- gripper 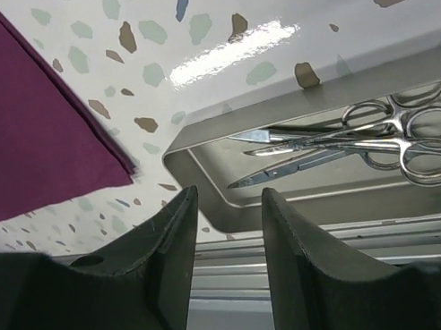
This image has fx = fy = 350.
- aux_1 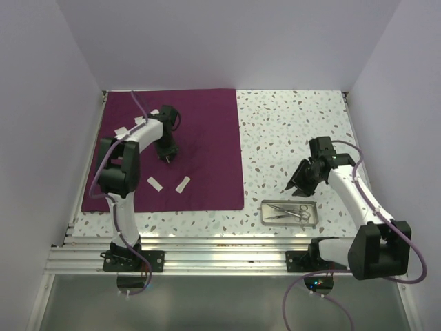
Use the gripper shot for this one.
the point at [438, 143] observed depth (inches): 8
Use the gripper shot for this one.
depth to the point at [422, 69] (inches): 6
